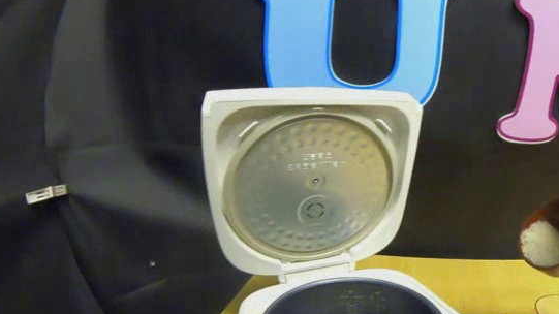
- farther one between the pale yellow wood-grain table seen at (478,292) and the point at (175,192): The point at (175,192).
